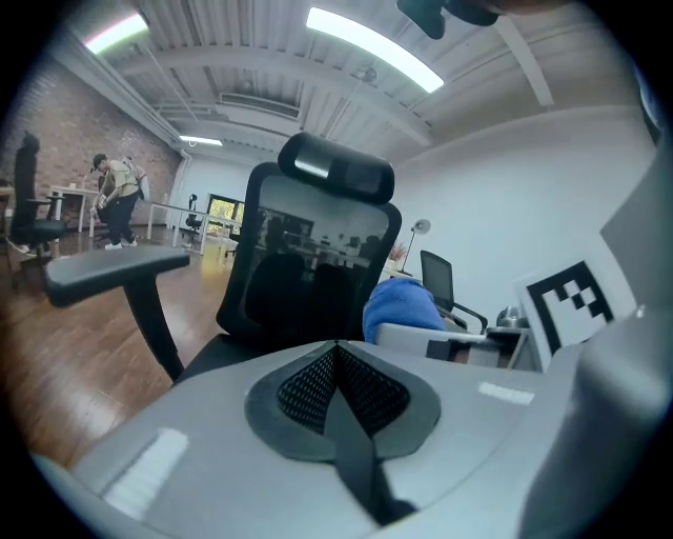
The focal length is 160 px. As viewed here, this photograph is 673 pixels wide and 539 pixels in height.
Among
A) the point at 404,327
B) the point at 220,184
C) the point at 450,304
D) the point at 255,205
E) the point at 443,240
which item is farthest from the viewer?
the point at 220,184

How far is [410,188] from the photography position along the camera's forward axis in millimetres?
2376

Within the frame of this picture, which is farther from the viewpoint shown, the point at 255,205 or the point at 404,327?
the point at 255,205

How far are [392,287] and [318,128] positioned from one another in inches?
152.35

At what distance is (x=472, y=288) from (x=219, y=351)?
188.6cm

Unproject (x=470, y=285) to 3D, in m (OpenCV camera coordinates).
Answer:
(1.320, 0.210, 1.296)

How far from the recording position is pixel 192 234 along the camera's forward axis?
352.5cm

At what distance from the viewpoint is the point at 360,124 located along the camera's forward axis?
7.724 feet

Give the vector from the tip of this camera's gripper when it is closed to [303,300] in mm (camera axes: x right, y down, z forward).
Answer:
(-107, 52, 344)

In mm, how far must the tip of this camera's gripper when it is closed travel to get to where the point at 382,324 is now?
49

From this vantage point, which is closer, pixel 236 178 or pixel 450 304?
pixel 450 304

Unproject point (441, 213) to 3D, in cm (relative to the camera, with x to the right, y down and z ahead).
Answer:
(133.5, -66.2, 177.8)

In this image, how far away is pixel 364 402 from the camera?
77 millimetres

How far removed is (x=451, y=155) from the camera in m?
1.658

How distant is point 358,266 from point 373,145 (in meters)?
3.556

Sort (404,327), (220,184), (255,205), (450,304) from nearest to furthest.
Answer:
1. (404,327)
2. (255,205)
3. (450,304)
4. (220,184)

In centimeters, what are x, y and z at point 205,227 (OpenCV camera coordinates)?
(-234.7, -65.7, 232.9)

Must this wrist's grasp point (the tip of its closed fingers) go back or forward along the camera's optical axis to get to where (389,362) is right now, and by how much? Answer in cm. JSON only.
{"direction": "back", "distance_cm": 3.4}

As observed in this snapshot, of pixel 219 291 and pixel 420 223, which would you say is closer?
pixel 420 223

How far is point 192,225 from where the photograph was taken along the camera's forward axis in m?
3.187

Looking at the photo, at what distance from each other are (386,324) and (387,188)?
440 mm

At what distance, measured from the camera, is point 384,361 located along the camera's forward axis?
0.254 ft

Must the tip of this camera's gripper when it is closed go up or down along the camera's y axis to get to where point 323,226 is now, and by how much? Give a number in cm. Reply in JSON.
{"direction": "up", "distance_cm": 16.8}

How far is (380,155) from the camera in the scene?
124.00 inches

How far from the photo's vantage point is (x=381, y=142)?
8.879ft

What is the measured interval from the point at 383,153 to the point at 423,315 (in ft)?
13.026

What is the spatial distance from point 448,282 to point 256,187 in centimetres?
145.1
